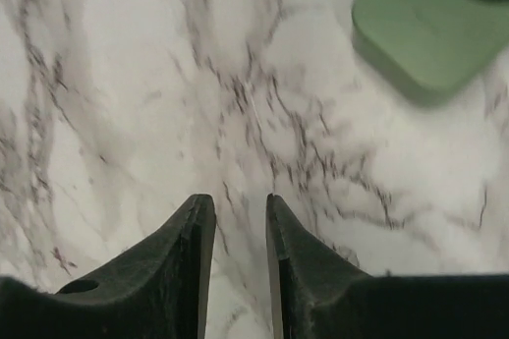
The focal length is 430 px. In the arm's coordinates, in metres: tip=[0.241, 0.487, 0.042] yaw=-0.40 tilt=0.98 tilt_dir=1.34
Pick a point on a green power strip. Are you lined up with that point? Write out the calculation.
Green power strip: pixel (433, 29)
Going straight down, the gripper lands at: (256, 201)
Gap right in the picture ≈ 0.065 m
Gap up in the picture ≈ 0.055 m
Picture right, in the arm's axes = (cos(yaw), sin(yaw)) = (cos(-0.40), sin(-0.40)) = (0.921, -0.389)
Picture up, in the arm's axes = (-sin(yaw), cos(yaw)) = (0.389, 0.921)
Move = gap right × picture right + gap up × picture up = 0.065 × (0.921, -0.389) + 0.055 × (0.389, 0.921) = (0.081, 0.025) m
New position = tip + move = (0.241, 0.487) + (0.081, 0.025) = (0.322, 0.512) m
Distance to move = √(0.081² + 0.025²) = 0.085 m
Lined up (within 0.02 m)? 0.085 ≥ 0.02, so no
